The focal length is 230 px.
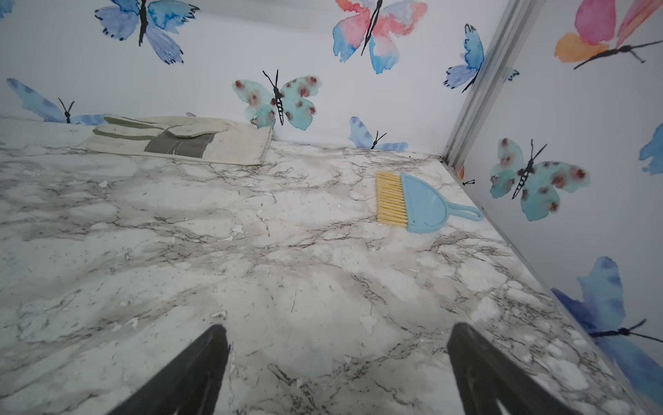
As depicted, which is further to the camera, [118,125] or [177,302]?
[118,125]

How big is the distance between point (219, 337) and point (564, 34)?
1.644 ft

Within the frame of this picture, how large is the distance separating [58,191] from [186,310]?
235 millimetres

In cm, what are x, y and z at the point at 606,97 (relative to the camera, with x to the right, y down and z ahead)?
(32.0, -11.9, 27.1)

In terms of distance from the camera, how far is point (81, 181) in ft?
0.959

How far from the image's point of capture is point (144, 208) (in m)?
0.273

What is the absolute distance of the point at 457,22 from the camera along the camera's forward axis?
0.382 meters

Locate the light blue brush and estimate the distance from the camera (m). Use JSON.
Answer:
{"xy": [423, 204], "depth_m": 0.343}

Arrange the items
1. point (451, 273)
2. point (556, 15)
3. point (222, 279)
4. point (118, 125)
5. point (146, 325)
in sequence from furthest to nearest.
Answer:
point (118, 125)
point (556, 15)
point (451, 273)
point (222, 279)
point (146, 325)

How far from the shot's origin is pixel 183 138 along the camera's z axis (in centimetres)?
39.1

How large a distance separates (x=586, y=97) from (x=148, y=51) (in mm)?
642

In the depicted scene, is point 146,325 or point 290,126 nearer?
point 146,325

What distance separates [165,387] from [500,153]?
50.9 centimetres

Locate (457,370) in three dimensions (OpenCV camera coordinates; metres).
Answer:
(0.053, 0.065, 0.098)

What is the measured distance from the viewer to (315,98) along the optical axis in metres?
0.435

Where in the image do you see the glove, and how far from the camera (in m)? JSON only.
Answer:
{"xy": [186, 141], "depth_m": 0.382}

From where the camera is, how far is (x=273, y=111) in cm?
44.3

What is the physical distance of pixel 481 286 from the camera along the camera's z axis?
0.254 meters

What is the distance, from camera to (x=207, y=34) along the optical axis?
376 mm
